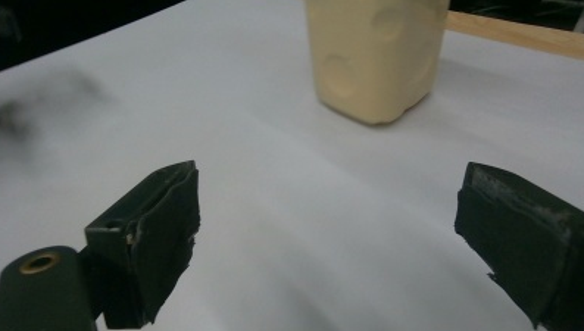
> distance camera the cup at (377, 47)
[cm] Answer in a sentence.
From where the picture was taken, the cup at (377, 47) is about 20.1 cm away.
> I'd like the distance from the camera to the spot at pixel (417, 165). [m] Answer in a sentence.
The z-distance from the camera to the spot at pixel (417, 165) is 0.220 m.
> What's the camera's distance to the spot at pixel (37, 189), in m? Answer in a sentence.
The estimated depth of the spot at pixel (37, 189) from the camera is 0.264 m.
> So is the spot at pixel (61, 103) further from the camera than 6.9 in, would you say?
yes
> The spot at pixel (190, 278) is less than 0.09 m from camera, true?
no
